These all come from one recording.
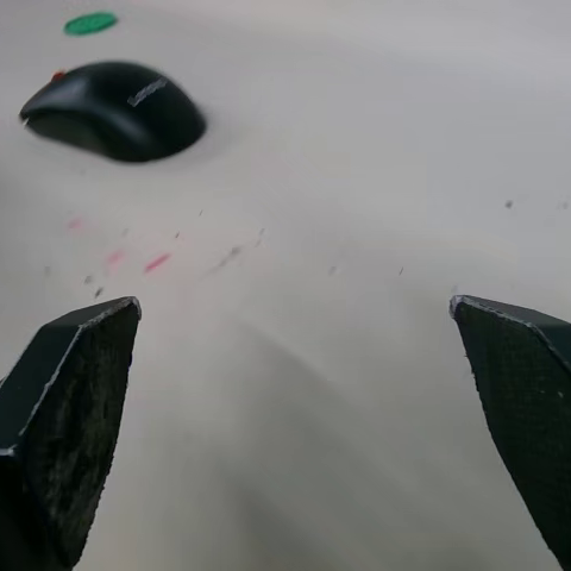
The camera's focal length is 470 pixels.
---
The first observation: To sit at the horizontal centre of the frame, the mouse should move right.
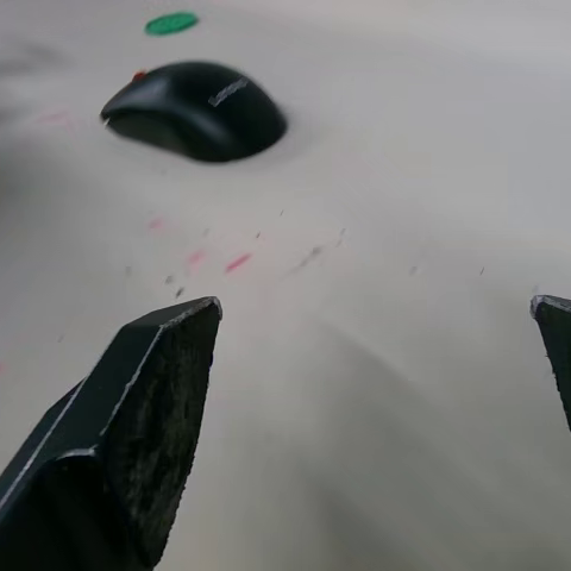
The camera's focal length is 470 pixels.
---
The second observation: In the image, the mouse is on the left.
